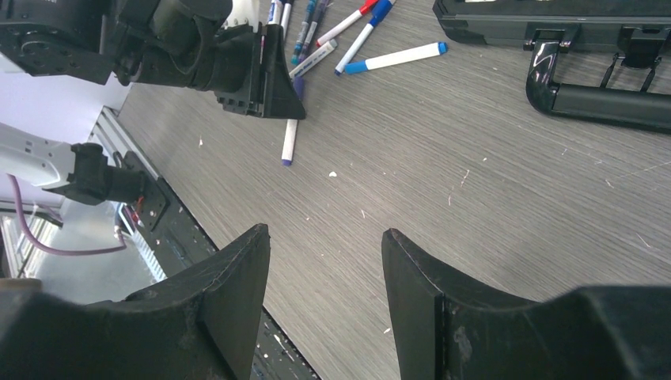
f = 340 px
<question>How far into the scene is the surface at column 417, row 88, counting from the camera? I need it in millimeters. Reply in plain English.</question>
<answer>The range from the camera to the surface at column 417, row 88 is 374 mm.</answer>
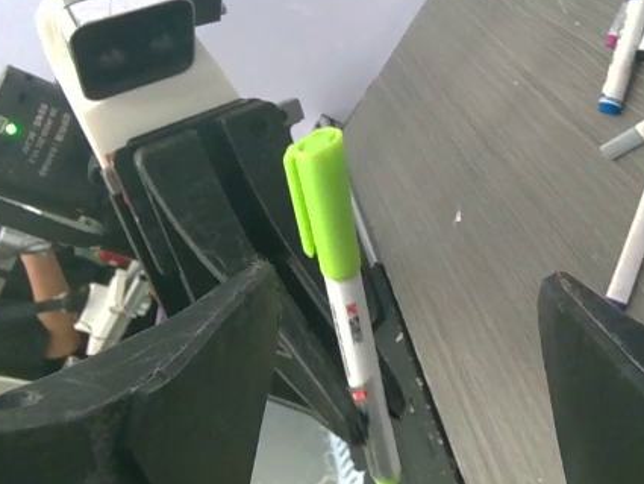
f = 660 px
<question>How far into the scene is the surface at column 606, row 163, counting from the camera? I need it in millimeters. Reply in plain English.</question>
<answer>The range from the camera to the surface at column 606, row 163 is 425 mm.</answer>
